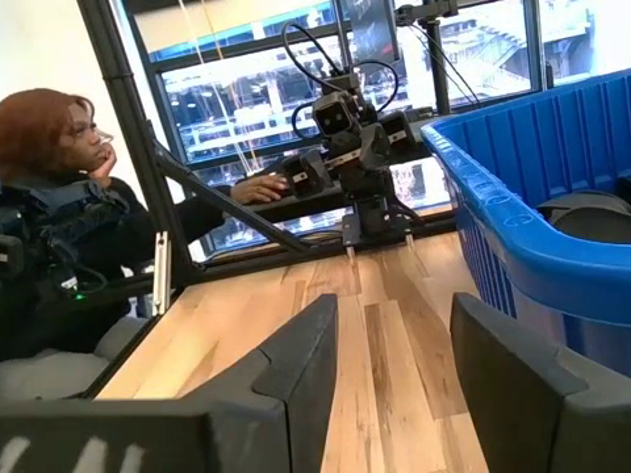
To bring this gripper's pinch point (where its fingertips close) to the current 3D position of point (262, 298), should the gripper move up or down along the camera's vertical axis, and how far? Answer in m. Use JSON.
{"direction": "down", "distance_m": 0.077}

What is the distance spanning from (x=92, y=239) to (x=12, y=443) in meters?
0.945

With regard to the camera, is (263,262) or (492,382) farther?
(263,262)

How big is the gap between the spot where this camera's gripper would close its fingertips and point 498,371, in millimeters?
36

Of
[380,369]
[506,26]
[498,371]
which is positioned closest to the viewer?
[498,371]

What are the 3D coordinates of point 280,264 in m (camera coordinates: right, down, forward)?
(-0.061, 0.051, 0.786)

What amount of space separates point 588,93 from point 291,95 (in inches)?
120.49

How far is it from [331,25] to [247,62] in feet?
2.340

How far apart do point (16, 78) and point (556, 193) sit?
343.2 cm

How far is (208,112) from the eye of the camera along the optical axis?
3.487 meters

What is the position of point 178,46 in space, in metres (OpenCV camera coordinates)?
(-1.031, -1.441, 3.346)

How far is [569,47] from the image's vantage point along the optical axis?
330.4cm

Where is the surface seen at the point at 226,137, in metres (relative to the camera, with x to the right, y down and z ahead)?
(-0.704, -0.800, 3.535)

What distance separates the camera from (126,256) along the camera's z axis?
0.898m

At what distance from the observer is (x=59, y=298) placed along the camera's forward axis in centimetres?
82.5

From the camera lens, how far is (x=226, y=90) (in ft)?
11.258

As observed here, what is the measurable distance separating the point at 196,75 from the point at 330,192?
279.9 centimetres

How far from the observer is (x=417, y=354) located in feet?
1.407

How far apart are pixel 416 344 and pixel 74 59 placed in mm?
3543

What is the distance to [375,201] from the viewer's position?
754 millimetres

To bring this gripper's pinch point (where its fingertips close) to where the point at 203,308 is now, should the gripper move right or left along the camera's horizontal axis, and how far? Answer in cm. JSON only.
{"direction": "left", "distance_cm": 19.4}

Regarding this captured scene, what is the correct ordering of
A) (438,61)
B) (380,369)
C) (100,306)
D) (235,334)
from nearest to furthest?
(380,369) → (235,334) → (100,306) → (438,61)

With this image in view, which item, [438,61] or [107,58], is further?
[438,61]

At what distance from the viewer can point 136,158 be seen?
73.7 cm

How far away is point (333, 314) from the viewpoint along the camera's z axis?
9.5 centimetres

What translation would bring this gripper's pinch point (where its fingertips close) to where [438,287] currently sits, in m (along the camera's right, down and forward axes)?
(0.144, 0.049, 0.451)

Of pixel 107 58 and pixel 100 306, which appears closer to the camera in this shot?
pixel 107 58
